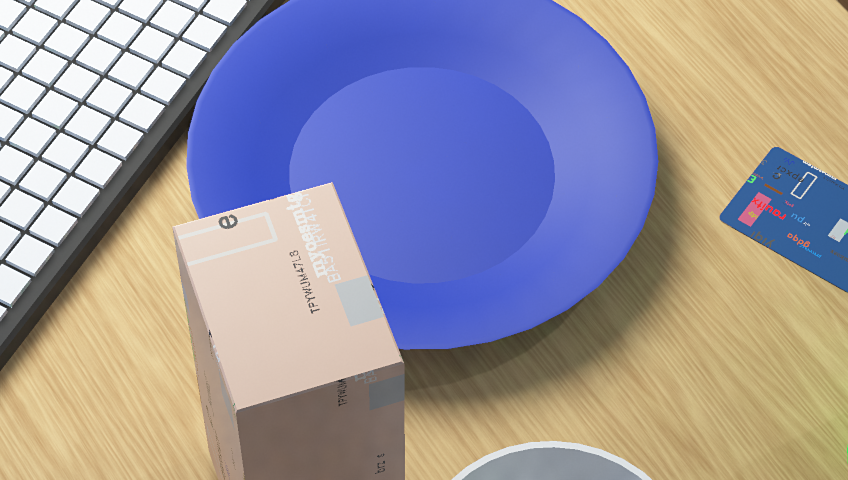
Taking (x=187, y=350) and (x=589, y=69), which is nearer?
(x=187, y=350)

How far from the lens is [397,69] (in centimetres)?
109.3

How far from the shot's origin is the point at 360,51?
1.094 meters

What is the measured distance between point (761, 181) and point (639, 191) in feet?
0.226

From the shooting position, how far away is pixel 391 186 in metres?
1.053

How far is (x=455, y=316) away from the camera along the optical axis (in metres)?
1.000

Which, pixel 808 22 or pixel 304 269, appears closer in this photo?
pixel 304 269

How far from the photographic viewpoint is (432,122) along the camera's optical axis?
42.32 inches

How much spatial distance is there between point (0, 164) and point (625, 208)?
0.978ft

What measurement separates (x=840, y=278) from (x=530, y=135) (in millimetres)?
165

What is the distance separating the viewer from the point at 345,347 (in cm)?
79.8

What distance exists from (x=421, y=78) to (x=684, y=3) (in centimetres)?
14.5

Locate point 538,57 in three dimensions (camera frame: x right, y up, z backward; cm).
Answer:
(5.7, 9.1, -108.7)

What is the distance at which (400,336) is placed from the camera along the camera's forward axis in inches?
38.82

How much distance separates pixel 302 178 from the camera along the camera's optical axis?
1056 millimetres

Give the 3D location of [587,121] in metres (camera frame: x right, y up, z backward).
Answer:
(0.080, 0.058, -1.066)

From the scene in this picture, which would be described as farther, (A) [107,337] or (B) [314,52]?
(B) [314,52]

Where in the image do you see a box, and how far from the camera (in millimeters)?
(291, 344), 799 millimeters
